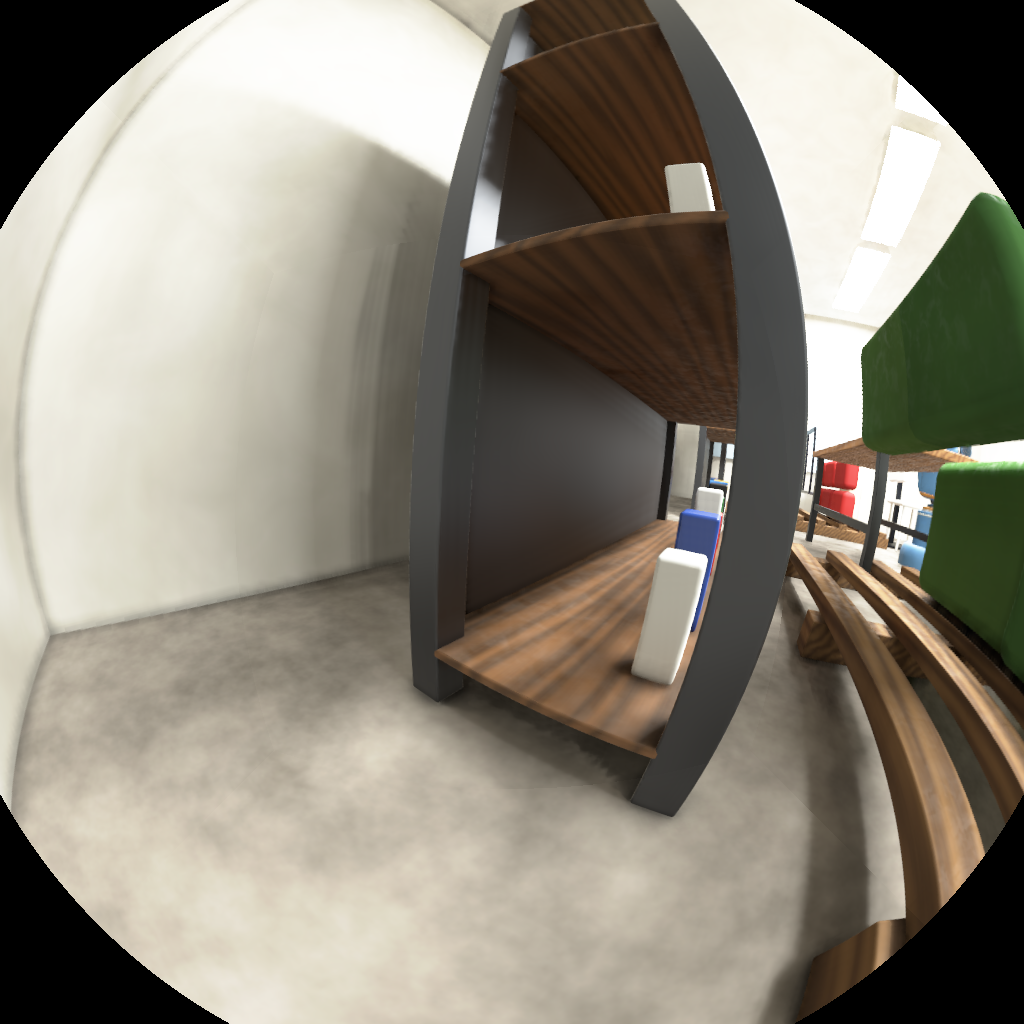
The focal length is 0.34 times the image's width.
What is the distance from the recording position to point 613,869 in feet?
0.805

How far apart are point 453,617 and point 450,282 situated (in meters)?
0.525

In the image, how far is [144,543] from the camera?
1.748ft

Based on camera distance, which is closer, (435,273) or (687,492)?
(435,273)

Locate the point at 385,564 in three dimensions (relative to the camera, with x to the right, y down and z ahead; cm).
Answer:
(-46.2, 19.2, 122.2)

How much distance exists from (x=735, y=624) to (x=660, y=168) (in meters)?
1.137

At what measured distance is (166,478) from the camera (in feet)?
1.876

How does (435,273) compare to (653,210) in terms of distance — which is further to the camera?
(653,210)

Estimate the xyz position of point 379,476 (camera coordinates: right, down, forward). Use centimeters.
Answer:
(-45.3, -12.1, 114.3)

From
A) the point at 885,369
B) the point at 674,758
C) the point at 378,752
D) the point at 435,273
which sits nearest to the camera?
the point at 674,758

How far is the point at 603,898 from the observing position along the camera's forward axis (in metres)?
0.206

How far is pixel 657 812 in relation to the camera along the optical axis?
1.062ft

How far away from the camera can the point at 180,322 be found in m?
0.503

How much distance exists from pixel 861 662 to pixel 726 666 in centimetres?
46.6

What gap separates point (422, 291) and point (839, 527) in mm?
4042

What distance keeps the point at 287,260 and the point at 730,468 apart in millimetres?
5573

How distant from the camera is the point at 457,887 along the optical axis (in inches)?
8.69

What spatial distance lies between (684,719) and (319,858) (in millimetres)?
450

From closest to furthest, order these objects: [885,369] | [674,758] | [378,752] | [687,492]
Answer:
[674,758], [378,752], [885,369], [687,492]

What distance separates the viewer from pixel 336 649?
0.663 m

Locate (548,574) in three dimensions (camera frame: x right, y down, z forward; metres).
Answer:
(0.097, 0.167, 0.927)

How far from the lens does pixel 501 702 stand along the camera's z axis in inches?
22.67
